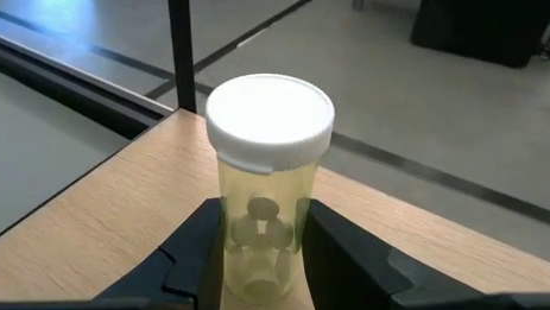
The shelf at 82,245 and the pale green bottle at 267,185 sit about 7cm from each other.
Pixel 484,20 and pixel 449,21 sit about 16cm from each other.
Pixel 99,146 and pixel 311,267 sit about 17cm from each other.
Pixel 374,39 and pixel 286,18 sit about 56cm from each other.
